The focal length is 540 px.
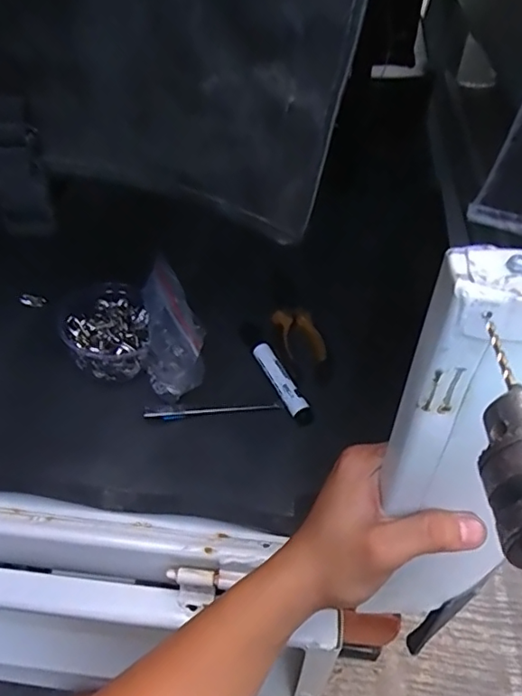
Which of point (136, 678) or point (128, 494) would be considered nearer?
point (136, 678)

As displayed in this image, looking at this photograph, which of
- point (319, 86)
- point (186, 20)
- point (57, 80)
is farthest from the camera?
point (57, 80)

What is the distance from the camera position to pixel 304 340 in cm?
53.8

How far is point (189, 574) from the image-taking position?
1.358 feet

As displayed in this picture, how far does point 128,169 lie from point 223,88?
7.6cm

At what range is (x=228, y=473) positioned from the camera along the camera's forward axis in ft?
1.481

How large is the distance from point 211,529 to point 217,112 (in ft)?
0.981

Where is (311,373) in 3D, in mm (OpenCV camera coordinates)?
(48, 25, 514)

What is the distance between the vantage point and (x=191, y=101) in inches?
10.94

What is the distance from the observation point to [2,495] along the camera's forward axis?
1.422 feet

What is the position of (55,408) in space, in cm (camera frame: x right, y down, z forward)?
(-18.2, 5.3, 47.5)

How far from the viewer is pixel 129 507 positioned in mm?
428

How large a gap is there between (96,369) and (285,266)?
26.5 centimetres

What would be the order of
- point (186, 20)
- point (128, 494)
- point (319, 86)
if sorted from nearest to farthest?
point (319, 86) → point (186, 20) → point (128, 494)

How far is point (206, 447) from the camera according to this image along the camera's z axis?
1.522ft

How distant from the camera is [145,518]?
0.424 metres

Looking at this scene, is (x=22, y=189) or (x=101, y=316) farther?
(x=101, y=316)

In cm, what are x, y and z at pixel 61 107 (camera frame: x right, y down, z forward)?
(-11.0, -13.3, 29.7)

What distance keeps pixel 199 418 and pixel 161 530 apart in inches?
3.92

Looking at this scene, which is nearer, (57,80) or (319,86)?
(319,86)

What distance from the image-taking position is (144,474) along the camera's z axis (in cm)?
44.1

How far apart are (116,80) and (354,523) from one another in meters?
0.283
